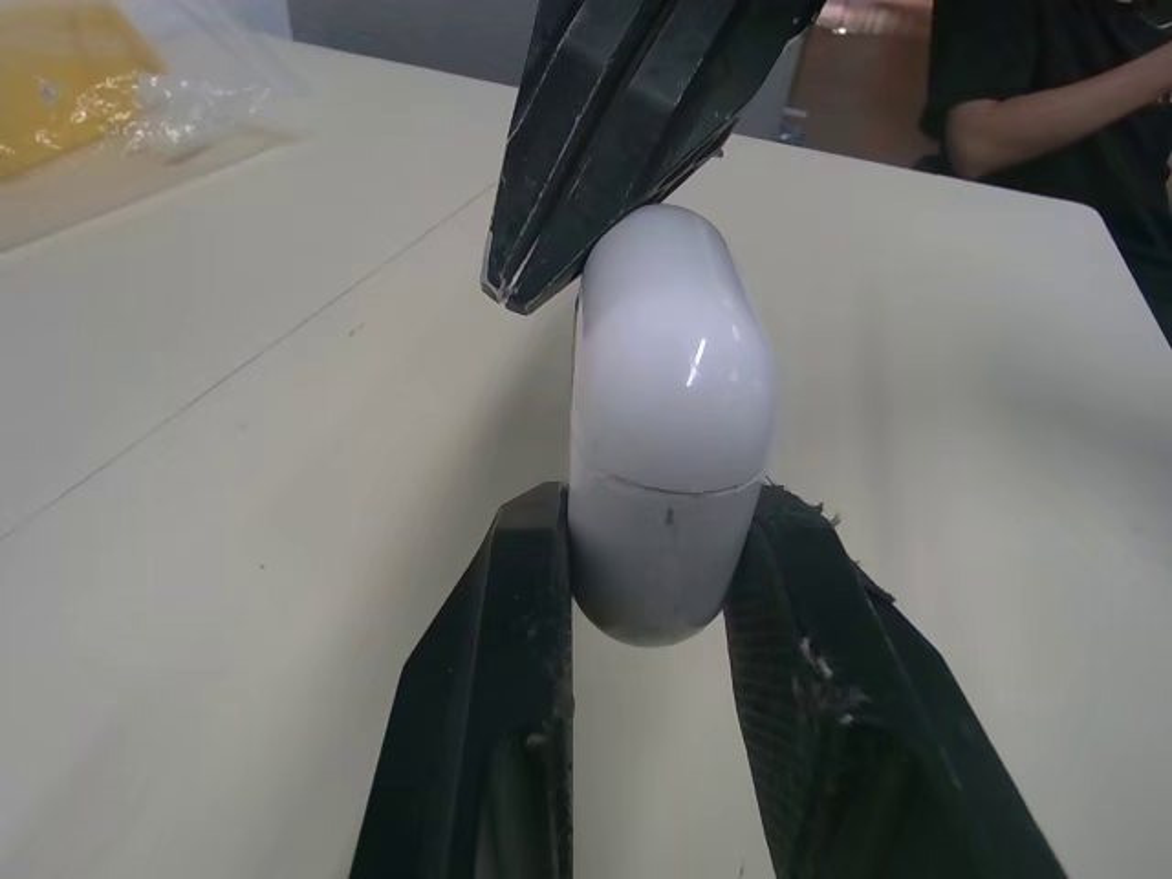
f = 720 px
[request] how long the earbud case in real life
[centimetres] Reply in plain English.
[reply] It measures roughly 4.9 centimetres.
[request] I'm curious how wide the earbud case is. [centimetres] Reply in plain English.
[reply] Something like 2.0 centimetres.
